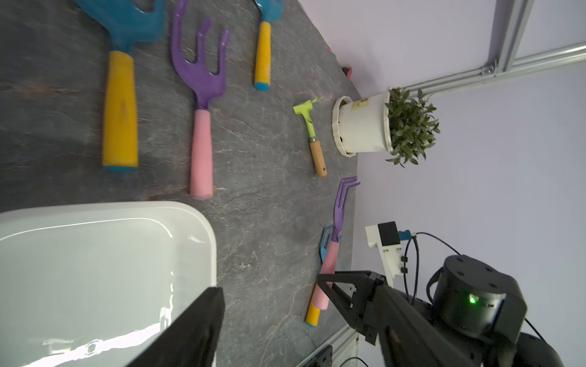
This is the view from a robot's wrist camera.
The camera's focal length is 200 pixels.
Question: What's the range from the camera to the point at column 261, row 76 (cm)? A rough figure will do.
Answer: Looking through the camera, the point at column 261, row 76 is about 33 cm away.

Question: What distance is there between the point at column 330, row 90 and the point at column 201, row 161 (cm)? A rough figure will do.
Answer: Straight-line distance, the point at column 330, row 90 to the point at column 201, row 161: 42 cm.

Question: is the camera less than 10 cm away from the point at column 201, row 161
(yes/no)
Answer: no

